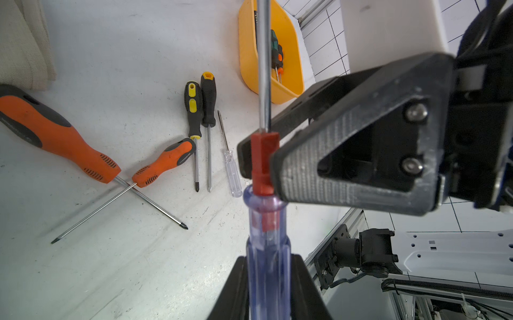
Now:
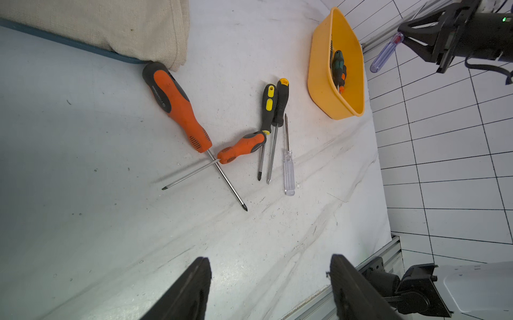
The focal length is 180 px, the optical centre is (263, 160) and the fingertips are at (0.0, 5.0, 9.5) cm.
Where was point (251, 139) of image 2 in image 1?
[174, 151]
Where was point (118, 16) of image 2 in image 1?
out of view
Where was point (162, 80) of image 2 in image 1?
[14, 108]
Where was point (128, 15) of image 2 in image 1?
out of view
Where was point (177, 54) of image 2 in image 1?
[32, 68]
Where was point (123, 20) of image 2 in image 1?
out of view
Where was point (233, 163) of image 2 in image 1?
[157, 182]
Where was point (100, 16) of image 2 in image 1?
out of view
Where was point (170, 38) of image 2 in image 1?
[12, 49]
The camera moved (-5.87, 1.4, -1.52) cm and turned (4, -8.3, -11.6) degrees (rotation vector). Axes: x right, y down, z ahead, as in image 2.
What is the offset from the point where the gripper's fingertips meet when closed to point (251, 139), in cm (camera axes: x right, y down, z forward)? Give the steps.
Match in image 1: (174, 151)
Lens distortion: small
Without the rotation = (174, 151) rotated by (-4, 8.3, 11.6) degrees = (207, 150)
Shift in x = 207 - 251 = -44 px
Pixels from centre = 207 - 263 = -56 px
Depth = (focal length * move right - pixels from centre * move ahead) / shift = (180 * (-5.87) - (-56) * (-1.52)) / (-44) = (-1056.6 - 85.12) / (-44) = -1141.72 / (-44) = 25.9 cm
Right of the camera ~ -1.8 cm
Down from the camera ~ -2.8 cm
From the fingertips = (right, down, depth) - fingertips = (-1.8, -2.8, 25.9) - (0.0, 5.0, 9.5) = (-1.8, -7.8, 16.4) cm
Between the fingers? no
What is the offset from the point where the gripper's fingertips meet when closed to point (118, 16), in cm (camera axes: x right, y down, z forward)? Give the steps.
Match in image 1: out of view, so can't triangulate
Estimated depth ~ 17.9 cm
Right of the camera ~ -14.5 cm
Down from the camera ~ -13.5 cm
From the fingertips = (right, down, depth) - fingertips = (-14.5, -13.5, 17.9) - (0.0, 5.0, 9.5) = (-14.5, -18.5, 8.4) cm
Between the fingers? no
